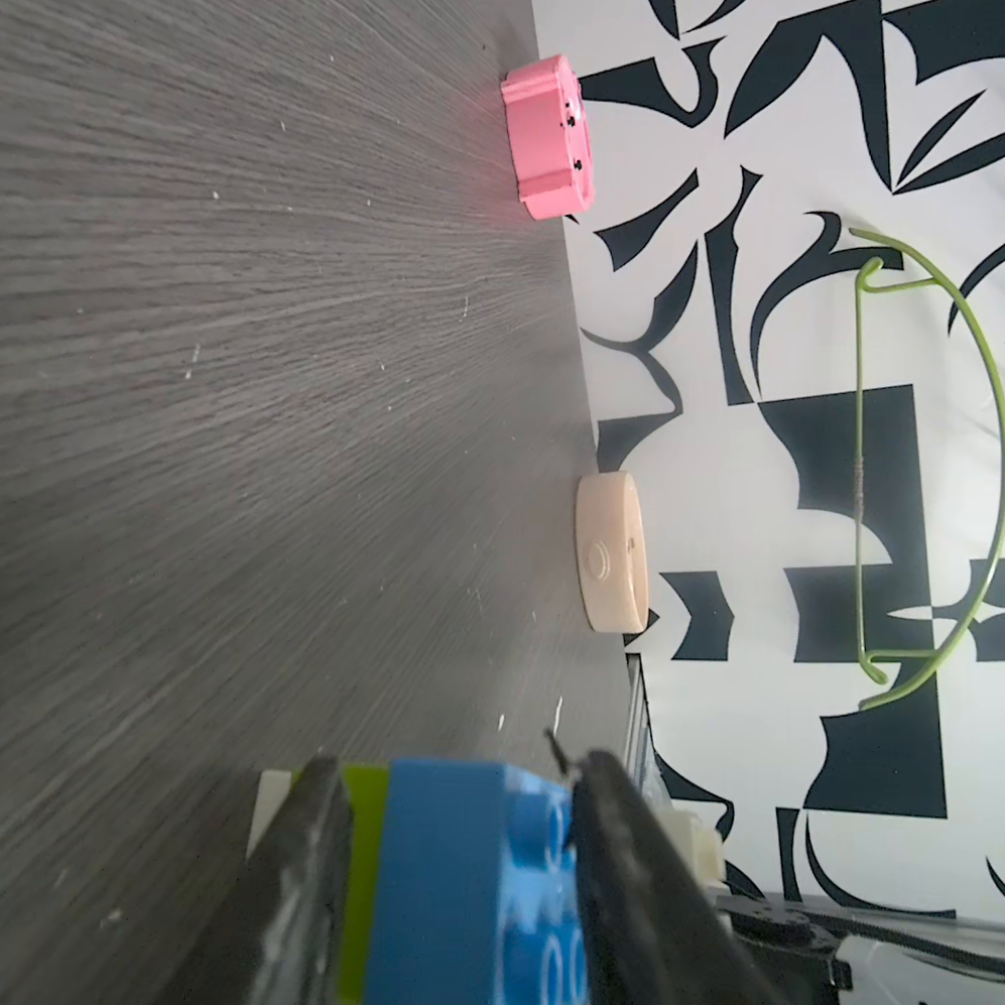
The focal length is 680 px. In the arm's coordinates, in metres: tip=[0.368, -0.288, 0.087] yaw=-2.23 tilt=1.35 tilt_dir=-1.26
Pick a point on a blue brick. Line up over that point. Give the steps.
Blue brick: at (475, 971)
Spot straight below the gripper: (450, 795)
Error right in the picture ≈ -0.007 m (as if seen from straight overhead; perspective puts the point's pixel right of the landing spot)
Error up in the picture ≈ -0.018 m
Picture right, in the arm's axes = (cos(yaw), sin(yaw)) = (cos(-2.23), sin(-2.23)) = (-0.612, -0.790)
Picture up, in the arm's axes = (-sin(yaw), cos(yaw)) = (0.790, -0.612)
Move = error right × picture right + error up × picture up = -0.007 × (-0.612, -0.790) + (-0.018) × (0.790, -0.612) = (-0.010, 0.017) m
Target = tip + move = (0.368, -0.288) + (-0.010, 0.017) = (0.358, -0.271) m
Length of the move = √((-0.010)² + 0.017²) = 0.01972 m
Lined up before moving (within 0.02 m)? 0.01972 < 0.02, so yes
